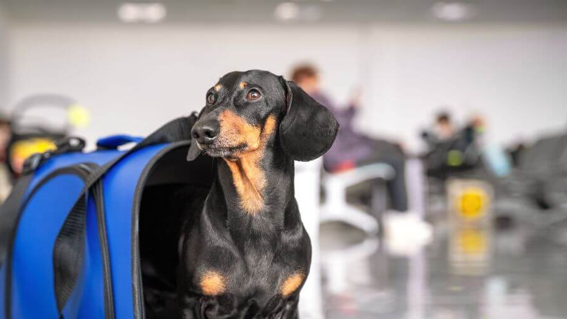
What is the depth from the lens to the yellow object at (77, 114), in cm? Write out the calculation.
Edges: (78, 104), (78, 127)
Actual size across the view ≈ 18.7 cm
Size in pixels = 127 - 104 = 23 px
Focal length ≈ 670 px
Depth = focal length × actual size / size in pixels = 670 × 18.7 / 23 = 544.7 cm
